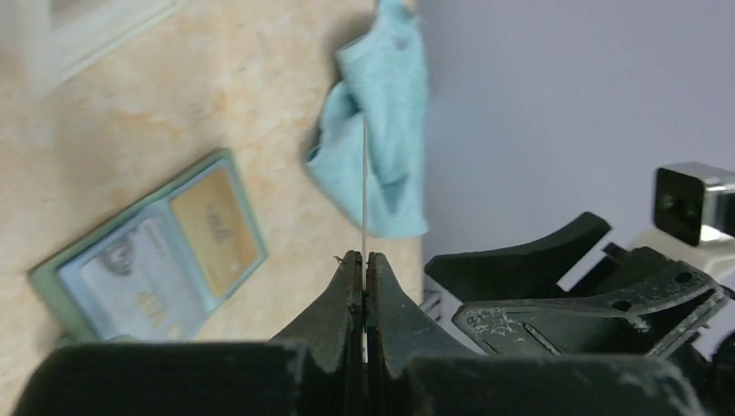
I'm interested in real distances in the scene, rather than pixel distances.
> How far is the point at (202, 248) from the point at (661, 76)?
The distance of the point at (202, 248) from the point at (661, 76) is about 0.647 metres.
> Of the point at (181, 305) and the point at (347, 201), which one is farther from the camera?
Out of the point at (347, 201) and the point at (181, 305), the one further from the camera is the point at (347, 201).
> Find the distance between the point at (624, 210) and the camera.
The camera depth at the point at (624, 210) is 0.677 metres.
> Which is nearest the camera out of the point at (661, 76) and the point at (133, 289)?
The nearer to the camera, of the point at (661, 76) and the point at (133, 289), is the point at (133, 289).
> the point at (558, 218) vs the point at (202, 248), which is further away
Of the pair the point at (558, 218) and the point at (202, 248), the one farther out is the point at (558, 218).
